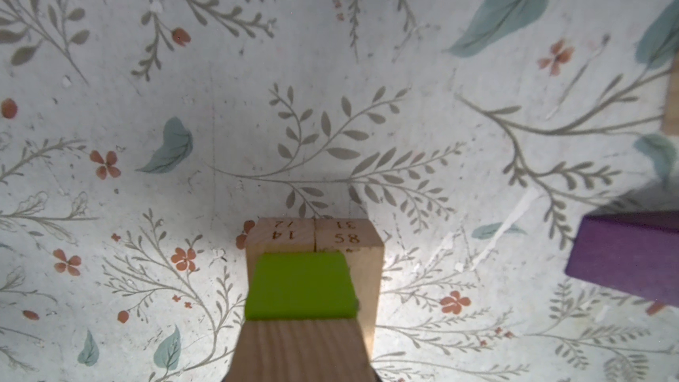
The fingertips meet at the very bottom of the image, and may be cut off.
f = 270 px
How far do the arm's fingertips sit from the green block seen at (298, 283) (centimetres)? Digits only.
3.9
